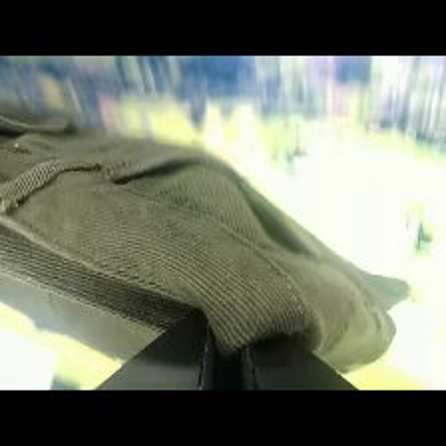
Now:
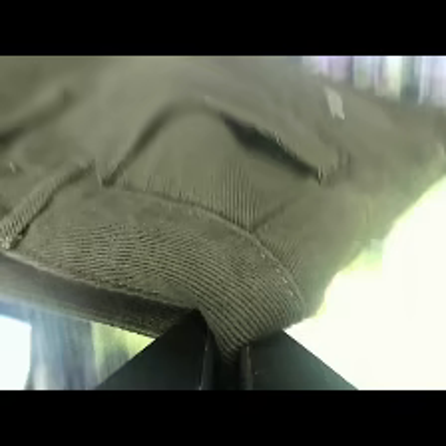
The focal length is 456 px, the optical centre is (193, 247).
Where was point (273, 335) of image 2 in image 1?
on the gripper
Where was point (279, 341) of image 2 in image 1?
on the gripper
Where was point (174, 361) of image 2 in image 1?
on the gripper
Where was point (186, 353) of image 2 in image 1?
on the gripper
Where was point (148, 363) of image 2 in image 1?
on the gripper
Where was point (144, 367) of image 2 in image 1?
on the gripper
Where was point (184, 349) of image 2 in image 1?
on the gripper
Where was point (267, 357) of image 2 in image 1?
on the gripper
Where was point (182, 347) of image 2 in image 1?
on the gripper
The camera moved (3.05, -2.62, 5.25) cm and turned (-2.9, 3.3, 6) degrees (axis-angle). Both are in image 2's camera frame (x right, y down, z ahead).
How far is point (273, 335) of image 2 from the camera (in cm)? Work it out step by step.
Match in image 1: it moves with the camera, so can't triangulate
Depth by eye ~ 12.9 cm
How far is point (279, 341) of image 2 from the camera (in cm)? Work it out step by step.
Match in image 1: it moves with the camera, so can't triangulate
Depth by eye ~ 12.6 cm
